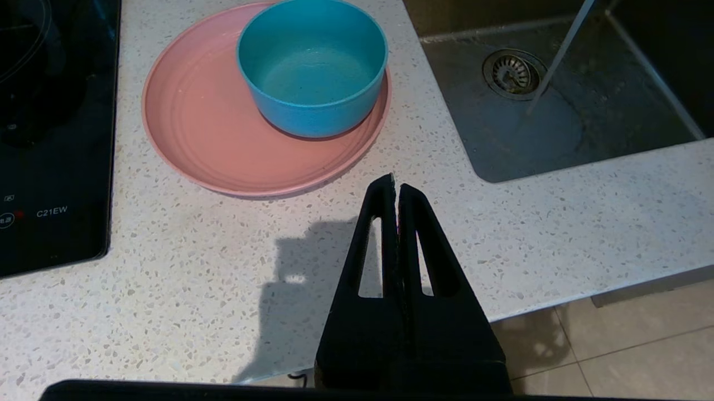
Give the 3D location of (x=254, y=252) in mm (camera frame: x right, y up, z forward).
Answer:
(-77, -34, 266)

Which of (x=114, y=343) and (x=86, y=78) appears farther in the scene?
(x=86, y=78)

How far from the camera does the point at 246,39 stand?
27.5cm

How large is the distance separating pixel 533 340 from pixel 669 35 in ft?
2.623

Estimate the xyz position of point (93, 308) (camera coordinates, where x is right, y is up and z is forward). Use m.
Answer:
(-0.184, -0.071, 0.248)

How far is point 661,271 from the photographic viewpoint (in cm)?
26.8

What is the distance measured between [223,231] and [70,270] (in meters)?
0.111

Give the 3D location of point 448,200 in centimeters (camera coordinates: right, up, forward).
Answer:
(6.9, 0.5, 28.7)

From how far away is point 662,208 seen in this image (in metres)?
0.288

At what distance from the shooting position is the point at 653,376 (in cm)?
100.2

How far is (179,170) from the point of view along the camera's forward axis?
0.263 meters

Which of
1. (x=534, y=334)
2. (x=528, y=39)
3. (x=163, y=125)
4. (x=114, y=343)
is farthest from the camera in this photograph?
(x=534, y=334)

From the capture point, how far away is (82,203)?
27.5 cm

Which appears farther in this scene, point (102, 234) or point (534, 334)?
point (534, 334)

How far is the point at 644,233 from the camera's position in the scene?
280 mm

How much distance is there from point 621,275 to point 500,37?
0.554 metres

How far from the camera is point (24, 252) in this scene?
0.844ft

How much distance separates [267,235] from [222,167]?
0.226 ft

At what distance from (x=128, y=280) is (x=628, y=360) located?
1.262m

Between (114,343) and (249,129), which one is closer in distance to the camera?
(114,343)

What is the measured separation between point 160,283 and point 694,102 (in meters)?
0.785

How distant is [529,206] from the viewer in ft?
0.940

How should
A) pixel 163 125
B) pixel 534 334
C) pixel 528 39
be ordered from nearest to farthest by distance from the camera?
pixel 163 125, pixel 528 39, pixel 534 334
